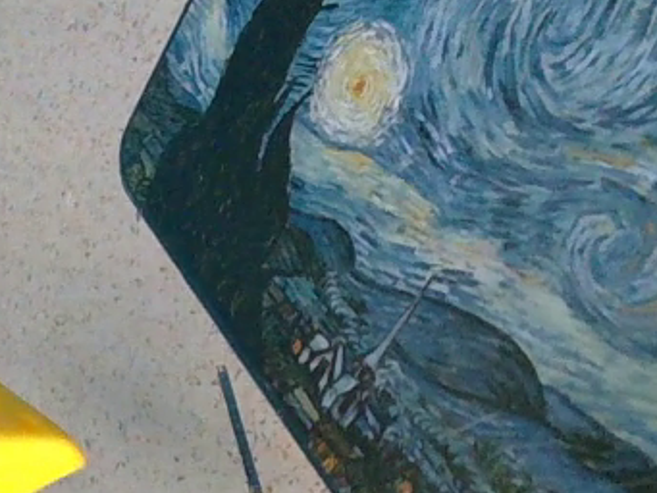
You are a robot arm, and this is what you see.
- the spot at pixel 602,297 depth estimate: 0.113 m
- the spot at pixel 12,35 depth estimate: 0.409 m
- the spot at pixel 299,341 depth estimate: 0.150 m
- the spot at pixel 463,468 depth estimate: 0.124 m
- the spot at pixel 390,341 depth estimate: 0.136 m
